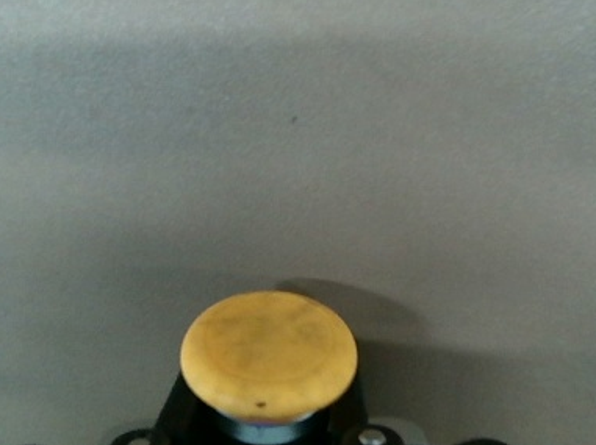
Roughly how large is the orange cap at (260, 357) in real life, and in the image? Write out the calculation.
Actual span ≈ 3.8 cm
Opposite edges: (180, 357), (357, 357)
Apparent span = 357 − 180 = 177 px
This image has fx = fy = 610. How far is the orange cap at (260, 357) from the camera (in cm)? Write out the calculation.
Depth = focal length × actual span / apparent span = 610 × 3.8 / 177 = 13.1 cm
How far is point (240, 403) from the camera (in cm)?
12.0
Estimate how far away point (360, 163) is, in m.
0.14
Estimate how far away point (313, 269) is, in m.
0.15
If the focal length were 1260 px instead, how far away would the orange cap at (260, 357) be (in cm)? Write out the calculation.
Depth = focal length × actual span / apparent span = 1260 × 3.8 / 177 = 27.1 cm
